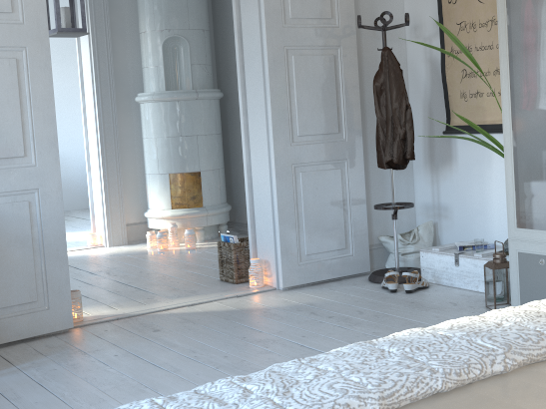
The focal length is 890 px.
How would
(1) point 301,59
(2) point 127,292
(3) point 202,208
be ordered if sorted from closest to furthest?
(1) point 301,59 → (2) point 127,292 → (3) point 202,208

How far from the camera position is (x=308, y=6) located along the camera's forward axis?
17.8 feet

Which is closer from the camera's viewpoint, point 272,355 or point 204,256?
point 272,355

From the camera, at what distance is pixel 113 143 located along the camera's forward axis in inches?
317

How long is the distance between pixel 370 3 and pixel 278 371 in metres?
4.49

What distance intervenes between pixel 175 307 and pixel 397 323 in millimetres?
1423

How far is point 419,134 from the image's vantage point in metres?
5.91

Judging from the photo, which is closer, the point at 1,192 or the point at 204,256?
the point at 1,192

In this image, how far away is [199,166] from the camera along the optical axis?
785 centimetres

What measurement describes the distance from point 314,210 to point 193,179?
2526 millimetres

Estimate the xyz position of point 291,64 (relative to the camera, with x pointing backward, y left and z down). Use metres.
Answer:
(-5.39, -0.12, -0.86)

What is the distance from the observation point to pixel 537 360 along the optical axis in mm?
1631

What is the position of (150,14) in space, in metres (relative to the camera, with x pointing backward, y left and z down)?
(-7.80, 1.06, -1.65)

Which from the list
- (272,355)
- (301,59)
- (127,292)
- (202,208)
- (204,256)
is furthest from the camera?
(202,208)

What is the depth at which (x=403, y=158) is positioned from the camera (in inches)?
211

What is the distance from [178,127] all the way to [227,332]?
358 cm

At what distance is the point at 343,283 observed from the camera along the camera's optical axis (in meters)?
5.53

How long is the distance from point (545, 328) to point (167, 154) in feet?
20.7

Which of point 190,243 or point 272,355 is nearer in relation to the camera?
point 272,355

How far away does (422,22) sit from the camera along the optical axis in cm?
575

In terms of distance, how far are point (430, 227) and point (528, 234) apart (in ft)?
5.49

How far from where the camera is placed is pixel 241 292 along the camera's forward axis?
5.45m

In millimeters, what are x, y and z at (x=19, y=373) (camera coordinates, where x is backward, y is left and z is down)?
(-4068, 1109, 743)
